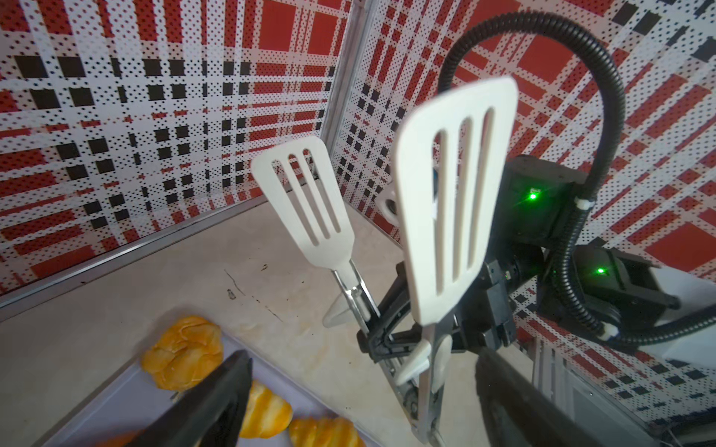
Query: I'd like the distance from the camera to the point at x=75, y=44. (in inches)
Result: 10.9 in
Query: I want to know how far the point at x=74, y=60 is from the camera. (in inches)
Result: 11.2 in
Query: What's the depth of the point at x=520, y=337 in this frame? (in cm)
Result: 63.4 cm
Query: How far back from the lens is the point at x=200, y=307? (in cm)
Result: 41.1 cm
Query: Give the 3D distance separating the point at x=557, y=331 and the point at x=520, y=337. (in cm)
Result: 8.0 cm
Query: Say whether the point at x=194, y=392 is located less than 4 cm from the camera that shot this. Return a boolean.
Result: false
